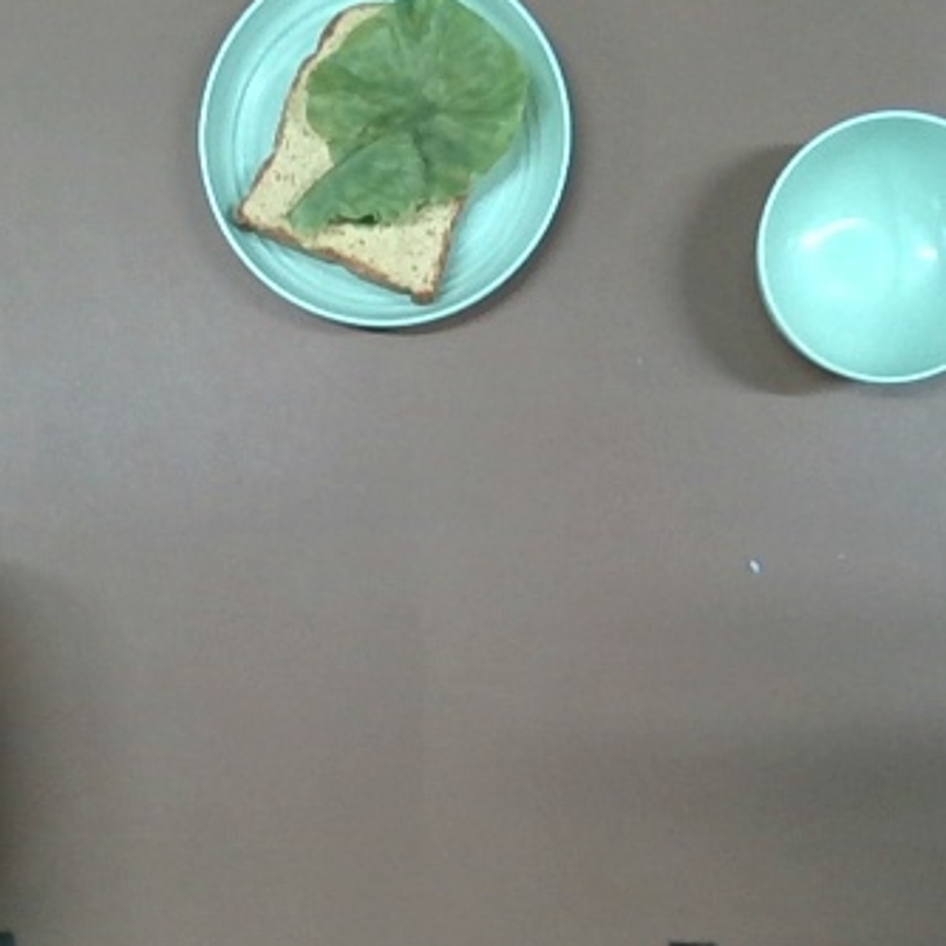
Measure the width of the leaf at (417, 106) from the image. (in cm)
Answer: approximately 10.1 centimeters
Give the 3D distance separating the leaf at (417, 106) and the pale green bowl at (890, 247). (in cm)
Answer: approximately 26.6 centimeters
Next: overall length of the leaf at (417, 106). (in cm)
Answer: approximately 14.7 centimeters
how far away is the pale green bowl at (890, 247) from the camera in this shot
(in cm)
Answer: approximately 59.1 centimeters
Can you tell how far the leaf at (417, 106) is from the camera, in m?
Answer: approximately 0.579 meters
